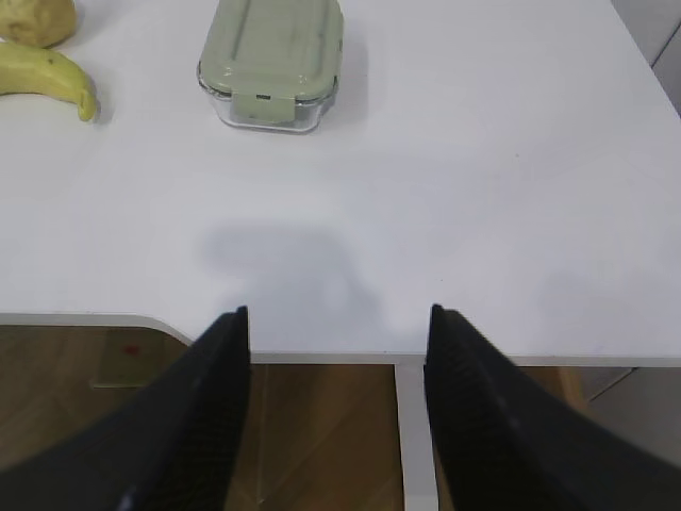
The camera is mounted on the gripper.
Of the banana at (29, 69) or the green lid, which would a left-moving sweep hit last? The banana.
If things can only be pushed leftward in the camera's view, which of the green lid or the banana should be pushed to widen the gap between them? The banana.
